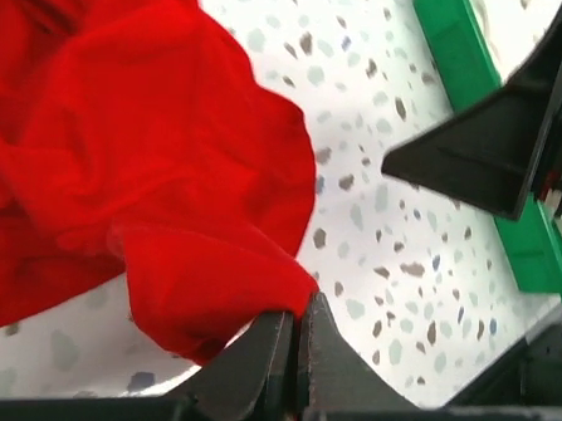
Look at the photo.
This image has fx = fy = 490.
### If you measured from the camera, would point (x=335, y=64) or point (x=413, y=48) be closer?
point (x=335, y=64)

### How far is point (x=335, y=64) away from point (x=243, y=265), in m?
0.325

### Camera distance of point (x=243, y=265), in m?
0.133

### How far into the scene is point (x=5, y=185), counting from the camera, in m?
0.223

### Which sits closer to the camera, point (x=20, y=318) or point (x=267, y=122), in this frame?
point (x=20, y=318)

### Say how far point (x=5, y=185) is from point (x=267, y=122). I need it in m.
0.169

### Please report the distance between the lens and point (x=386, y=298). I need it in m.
0.405

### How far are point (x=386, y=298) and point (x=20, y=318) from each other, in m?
0.265

